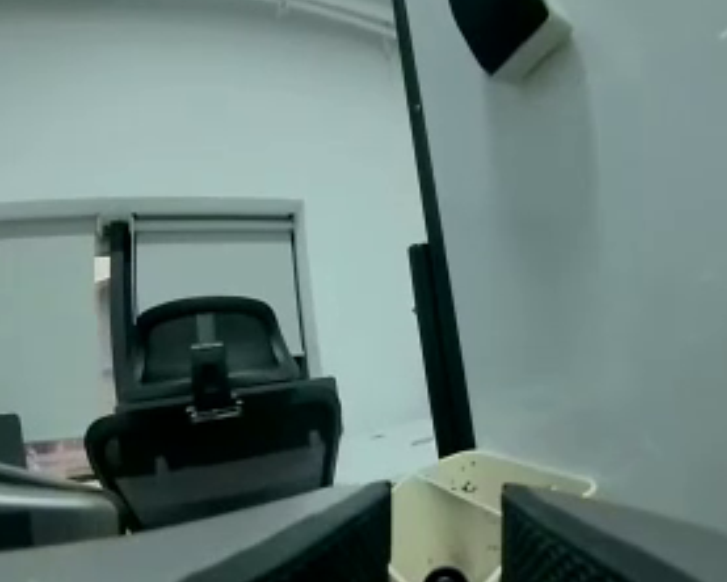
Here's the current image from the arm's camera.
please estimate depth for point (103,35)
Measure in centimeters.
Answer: Roughly 156 cm.
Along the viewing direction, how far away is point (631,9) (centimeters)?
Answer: Roughly 13 cm.
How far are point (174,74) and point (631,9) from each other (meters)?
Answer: Roughly 2.04 m.
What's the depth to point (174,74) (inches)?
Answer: Roughly 66 in.
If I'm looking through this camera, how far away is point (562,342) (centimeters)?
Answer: Roughly 19 cm.
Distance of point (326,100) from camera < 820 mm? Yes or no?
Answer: No.
